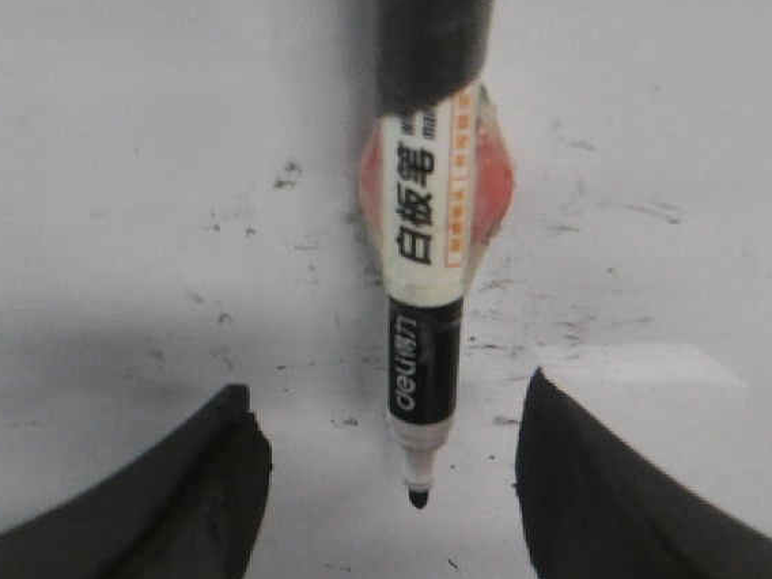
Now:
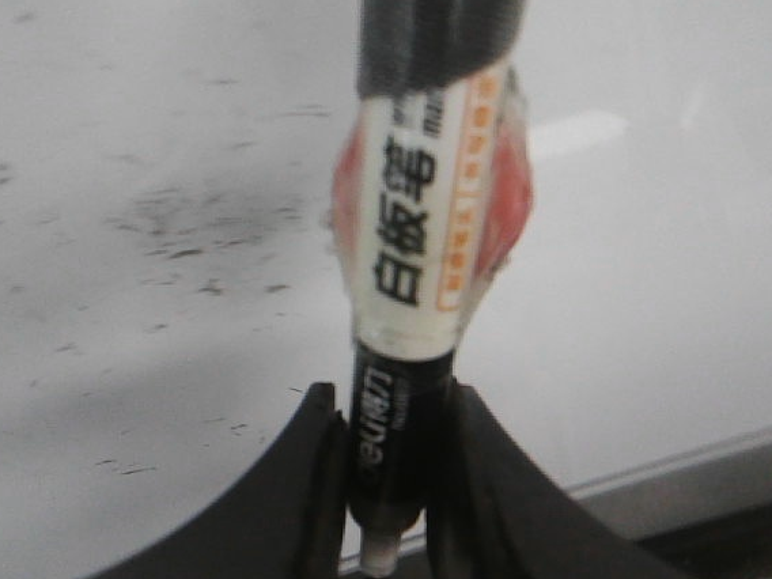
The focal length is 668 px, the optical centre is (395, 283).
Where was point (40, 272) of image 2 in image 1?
[262, 305]
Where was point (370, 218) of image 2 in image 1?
moved
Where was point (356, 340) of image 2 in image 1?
moved
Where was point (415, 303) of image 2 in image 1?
moved
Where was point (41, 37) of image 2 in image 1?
hidden
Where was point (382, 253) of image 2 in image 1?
moved
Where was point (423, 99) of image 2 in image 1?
moved
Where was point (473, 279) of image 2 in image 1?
moved
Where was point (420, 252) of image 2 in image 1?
moved
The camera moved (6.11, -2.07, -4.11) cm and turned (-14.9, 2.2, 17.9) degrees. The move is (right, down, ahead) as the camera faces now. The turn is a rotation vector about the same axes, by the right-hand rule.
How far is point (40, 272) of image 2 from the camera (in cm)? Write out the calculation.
Match in image 1: (262, 305)
Lens distortion: small
Corrected for the turn = (262, 305) rotated by (14.9, -2.2, -17.9) degrees = (219, 177)
Disparity in x = 219 - 40 = 179 px
Pixels from centre = 219 - 395 = -176 px
Depth = (focal length * move right - pixels from centre * move ahead) / disparity = (668 * 6.11 - (-176) * (-4.11)) / 179 = (4081.48 - 723.36) / 179 = 3358.12 / 179 = 18.8 cm
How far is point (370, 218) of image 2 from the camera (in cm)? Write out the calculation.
Match in image 1: it moved, so can't triangulate
Depth ≈ 8.3 cm
